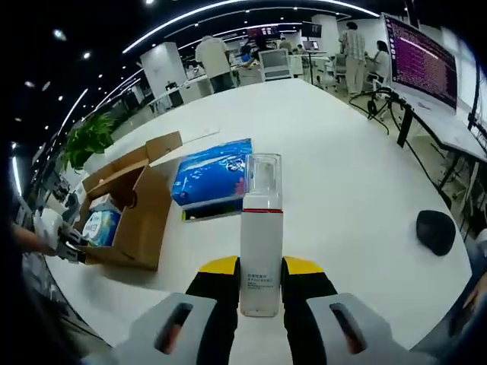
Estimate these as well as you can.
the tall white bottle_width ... 1.1 in
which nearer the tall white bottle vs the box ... The tall white bottle
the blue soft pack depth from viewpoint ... 8.5 in
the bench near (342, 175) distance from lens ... 9.7 in
